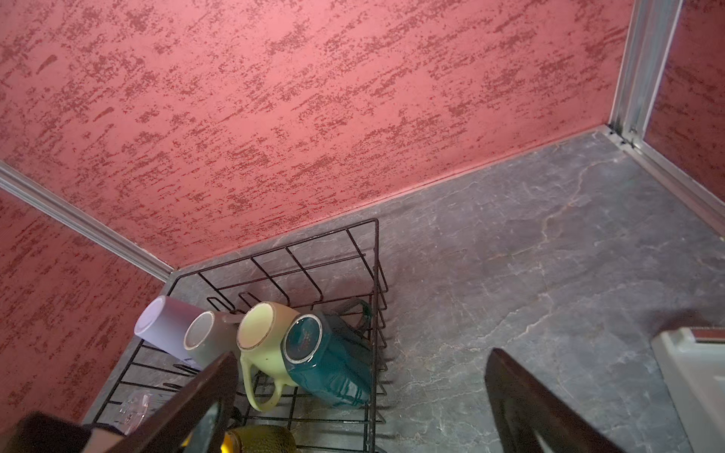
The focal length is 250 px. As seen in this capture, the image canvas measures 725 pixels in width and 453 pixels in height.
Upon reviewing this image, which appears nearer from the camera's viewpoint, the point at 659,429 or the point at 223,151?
the point at 659,429

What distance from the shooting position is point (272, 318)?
0.311 m

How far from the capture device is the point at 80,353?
63.0cm

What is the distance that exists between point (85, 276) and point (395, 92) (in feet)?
2.915

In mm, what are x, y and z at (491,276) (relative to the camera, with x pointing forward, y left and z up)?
(355, -187, -71)

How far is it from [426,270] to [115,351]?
863mm

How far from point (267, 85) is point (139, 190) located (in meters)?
0.436

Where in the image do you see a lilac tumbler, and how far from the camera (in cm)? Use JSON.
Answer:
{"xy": [165, 325], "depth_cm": 38.8}

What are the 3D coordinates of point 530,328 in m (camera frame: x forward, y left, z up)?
(0.298, -0.203, -0.117)

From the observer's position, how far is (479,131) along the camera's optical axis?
46.4 cm

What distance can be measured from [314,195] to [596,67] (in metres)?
0.534

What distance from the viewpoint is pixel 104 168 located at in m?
0.565

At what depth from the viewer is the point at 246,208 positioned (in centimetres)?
62.9

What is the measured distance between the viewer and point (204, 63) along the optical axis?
0.404 m

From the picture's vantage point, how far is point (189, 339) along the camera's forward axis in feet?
1.168

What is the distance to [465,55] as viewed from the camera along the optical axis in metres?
0.384

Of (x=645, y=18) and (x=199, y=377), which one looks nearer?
(x=199, y=377)
